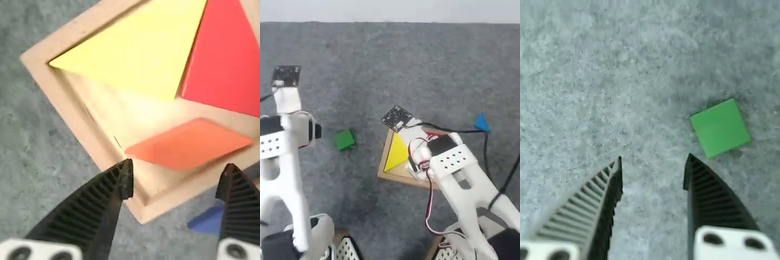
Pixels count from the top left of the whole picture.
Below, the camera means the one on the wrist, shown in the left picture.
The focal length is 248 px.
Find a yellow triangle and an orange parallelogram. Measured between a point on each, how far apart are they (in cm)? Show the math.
Yellow triangle: pixel (138, 48), depth ≈ 13.1 cm
Orange parallelogram: pixel (188, 143), depth ≈ 14.7 cm
Offset in the image plane ≈ 5.9 cm
Depth offset = 14.7 - 13.1 = 1.6 cm
Total distance = √(offset in the image plane² + depth offset²) = √(5.9² + 1.6²) = 6.1 cm
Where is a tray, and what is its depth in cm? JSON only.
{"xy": [36, 60], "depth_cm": 12.9}
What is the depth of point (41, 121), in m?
0.15
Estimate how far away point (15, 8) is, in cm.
13.0
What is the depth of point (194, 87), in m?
0.14
